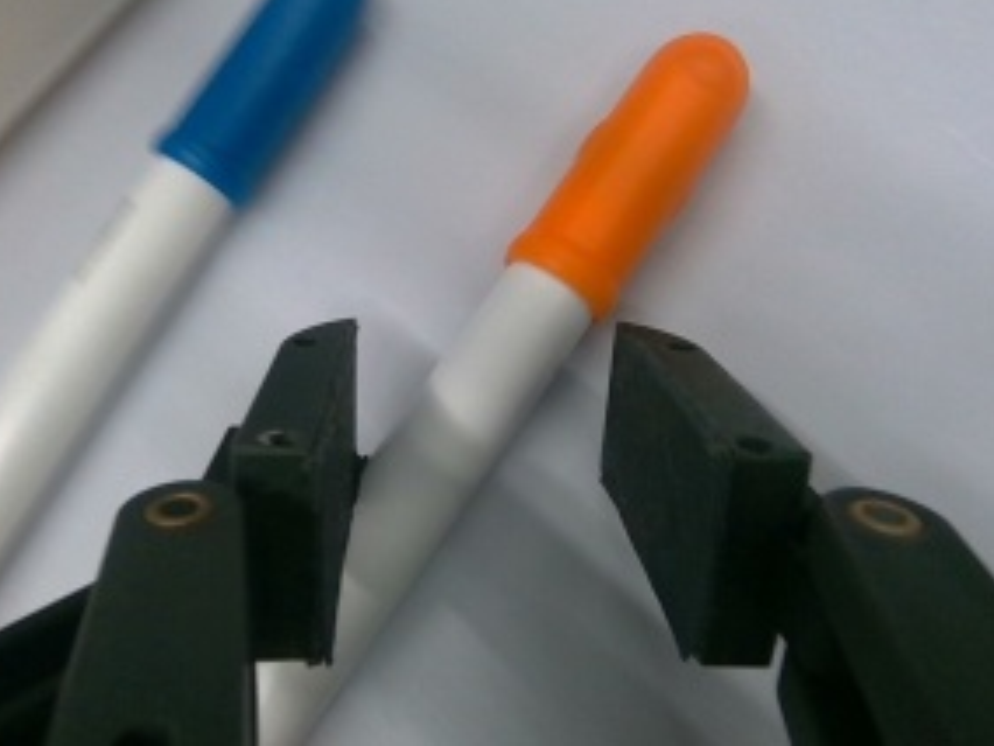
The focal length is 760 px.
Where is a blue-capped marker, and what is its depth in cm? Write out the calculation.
Location: (264, 71)
Endpoints: (79, 273), (154, 325)
Span in the image = √((154 - 79)² + (325 - 273)²) = 91 px
True span ≈ 1.4 cm
Depth = focal length · true span / span in the image = 760 · 1.4 / 91 = 11.7 cm
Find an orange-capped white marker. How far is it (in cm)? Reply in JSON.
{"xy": [628, 169], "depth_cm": 11.0}
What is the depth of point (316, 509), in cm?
6.9
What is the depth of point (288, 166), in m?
0.133
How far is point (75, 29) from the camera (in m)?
0.132
